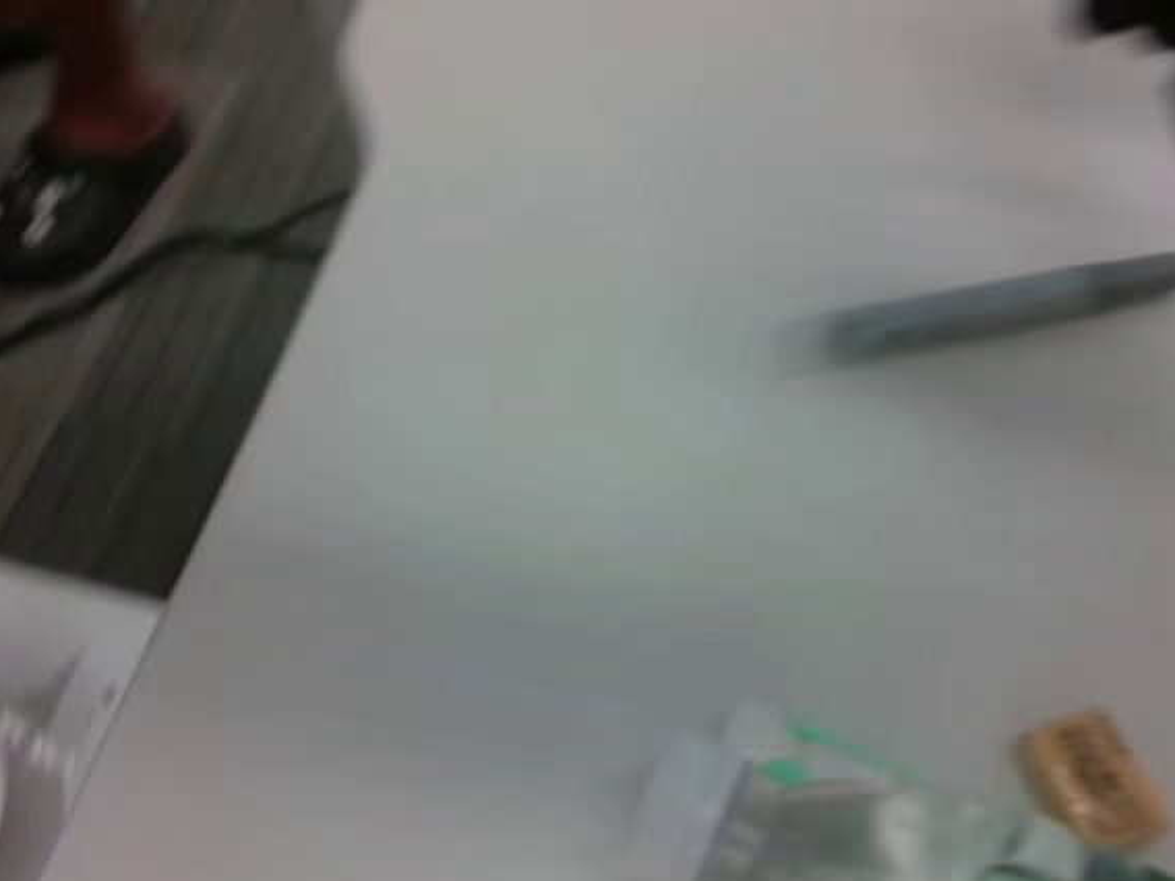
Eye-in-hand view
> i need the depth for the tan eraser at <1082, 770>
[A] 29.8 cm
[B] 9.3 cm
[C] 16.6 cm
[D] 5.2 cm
A
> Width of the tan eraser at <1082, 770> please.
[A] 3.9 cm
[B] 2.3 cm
B
